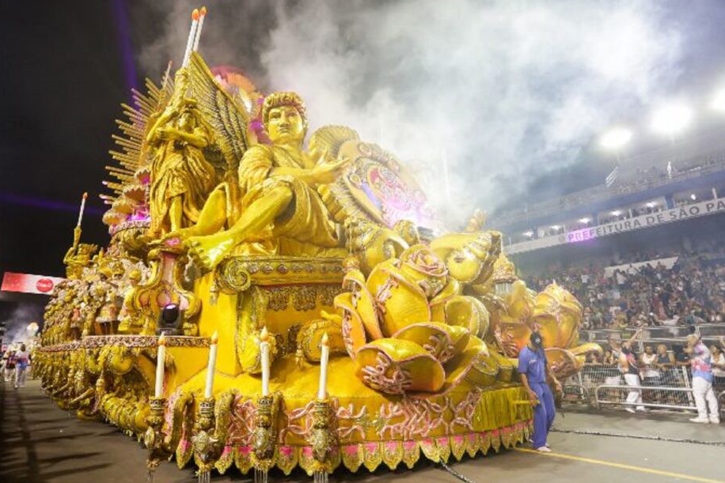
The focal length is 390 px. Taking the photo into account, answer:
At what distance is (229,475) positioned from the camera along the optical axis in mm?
2970

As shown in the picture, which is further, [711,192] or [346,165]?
[711,192]

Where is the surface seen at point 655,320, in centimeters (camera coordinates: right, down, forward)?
(1166, 317, 1567)

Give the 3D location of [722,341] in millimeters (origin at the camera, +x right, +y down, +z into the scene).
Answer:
(7146, 1995, 7863)

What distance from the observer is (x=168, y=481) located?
283 cm

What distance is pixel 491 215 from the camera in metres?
32.1

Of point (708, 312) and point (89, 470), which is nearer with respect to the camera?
point (89, 470)

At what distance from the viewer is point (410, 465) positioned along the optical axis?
2981 mm

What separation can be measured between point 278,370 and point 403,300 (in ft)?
4.40

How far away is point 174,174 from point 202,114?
40.3 inches

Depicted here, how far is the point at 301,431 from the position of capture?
9.47 feet

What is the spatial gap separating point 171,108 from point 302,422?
13.3 feet

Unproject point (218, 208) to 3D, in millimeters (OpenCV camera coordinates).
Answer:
(-1730, -395, 4578)

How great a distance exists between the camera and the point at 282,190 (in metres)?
3.88

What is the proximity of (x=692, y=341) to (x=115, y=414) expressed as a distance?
9080 millimetres

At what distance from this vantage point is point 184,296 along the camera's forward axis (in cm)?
458

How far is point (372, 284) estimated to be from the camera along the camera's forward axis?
10.8 feet

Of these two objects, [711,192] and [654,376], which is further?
[711,192]

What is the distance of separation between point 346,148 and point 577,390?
7.00m

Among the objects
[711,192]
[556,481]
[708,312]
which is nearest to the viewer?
[556,481]

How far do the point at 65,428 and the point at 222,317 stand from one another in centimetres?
369

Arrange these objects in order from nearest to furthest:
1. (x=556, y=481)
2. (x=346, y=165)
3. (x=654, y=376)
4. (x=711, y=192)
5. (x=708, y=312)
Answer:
(x=556, y=481) < (x=346, y=165) < (x=654, y=376) < (x=708, y=312) < (x=711, y=192)

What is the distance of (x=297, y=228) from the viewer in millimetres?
4148
